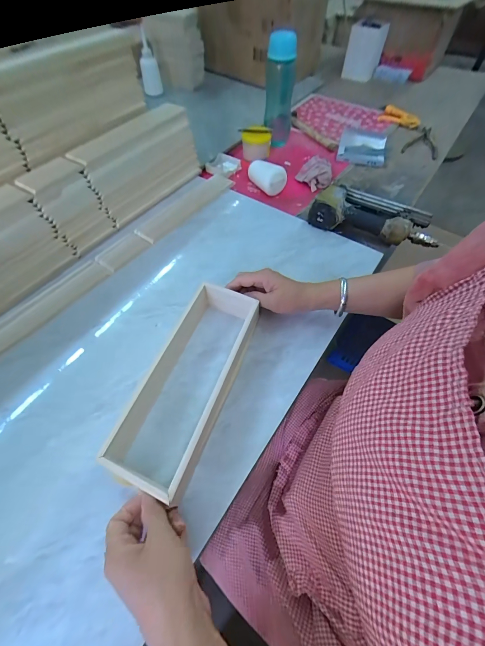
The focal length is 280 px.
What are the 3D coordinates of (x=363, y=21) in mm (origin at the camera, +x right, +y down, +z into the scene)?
(441, -1099, 1020)

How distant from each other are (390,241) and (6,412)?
2.358 ft

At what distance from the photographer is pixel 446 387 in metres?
0.162

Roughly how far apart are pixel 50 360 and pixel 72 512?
21.7cm

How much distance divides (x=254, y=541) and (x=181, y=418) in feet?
0.650

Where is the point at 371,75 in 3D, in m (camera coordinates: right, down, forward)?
(0.516, -0.991, 1.120)

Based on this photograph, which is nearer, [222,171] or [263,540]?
[263,540]

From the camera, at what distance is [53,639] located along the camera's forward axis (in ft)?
0.905

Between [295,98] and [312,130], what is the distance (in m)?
0.183

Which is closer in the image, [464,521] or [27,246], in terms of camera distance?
[464,521]

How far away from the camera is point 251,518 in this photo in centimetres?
41.9

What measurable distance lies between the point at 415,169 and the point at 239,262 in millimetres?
594

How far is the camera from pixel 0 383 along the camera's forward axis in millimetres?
416

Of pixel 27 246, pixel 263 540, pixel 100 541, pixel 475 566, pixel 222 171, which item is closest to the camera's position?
pixel 475 566

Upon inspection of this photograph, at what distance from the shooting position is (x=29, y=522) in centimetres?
32.6

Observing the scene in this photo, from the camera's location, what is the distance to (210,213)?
64.5cm

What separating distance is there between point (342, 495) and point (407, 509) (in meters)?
0.059

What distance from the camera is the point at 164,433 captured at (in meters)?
0.385

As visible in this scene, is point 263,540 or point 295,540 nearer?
point 295,540

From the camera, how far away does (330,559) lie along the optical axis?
0.306 meters

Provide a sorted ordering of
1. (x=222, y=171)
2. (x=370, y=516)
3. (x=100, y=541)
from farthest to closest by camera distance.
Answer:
(x=222, y=171) → (x=100, y=541) → (x=370, y=516)

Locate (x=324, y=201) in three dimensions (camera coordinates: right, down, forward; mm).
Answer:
(167, -247, 569)

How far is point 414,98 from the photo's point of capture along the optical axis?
107.5cm
